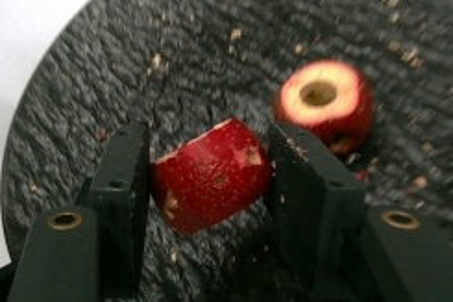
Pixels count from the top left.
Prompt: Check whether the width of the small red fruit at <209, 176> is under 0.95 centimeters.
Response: No.

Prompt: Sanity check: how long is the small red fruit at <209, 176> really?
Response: The true length of the small red fruit at <209, 176>, not its pixel size, is 2.9 centimeters.

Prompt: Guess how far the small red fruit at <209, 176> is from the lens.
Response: The camera sees the small red fruit at <209, 176> at a depth of 9.5 centimeters.

